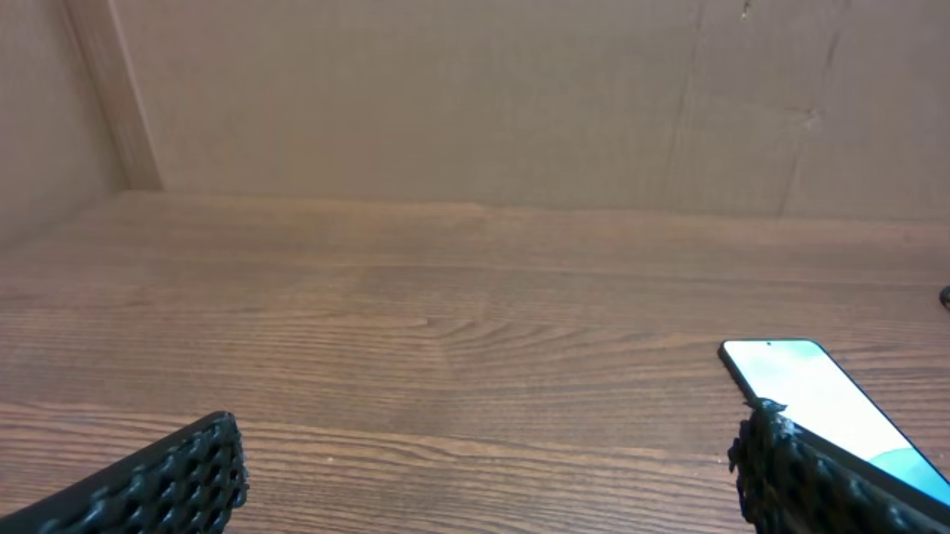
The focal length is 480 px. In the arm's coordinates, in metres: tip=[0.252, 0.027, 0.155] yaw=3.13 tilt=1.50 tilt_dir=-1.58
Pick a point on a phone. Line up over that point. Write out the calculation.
Phone: at (783, 370)
Spot straight below the gripper: below the picture
Offset right in the picture ~ 0.220 m
Offset up in the picture ~ 0.193 m
Picture right, in the arm's axes = (cos(yaw), sin(yaw)) = (cos(3.13), sin(3.13)) = (-1.000, 0.012)
Picture up, in the arm's axes = (-sin(yaw), cos(yaw)) = (-0.012, -1.000)
Move = offset right * picture right + offset up * picture up = 0.220 * (-1.000, 0.012) + 0.193 * (-0.012, -1.000) = (-0.222, -0.190) m
New position = tip + move = (0.252, 0.027) + (-0.222, -0.190) = (0.030, -0.163) m
Length of the move = sqrt((-0.222)**2 + (-0.190)**2) = 0.292 m
Lined up before the move (within 0.02 m)? 0.292 >= 0.02, so no
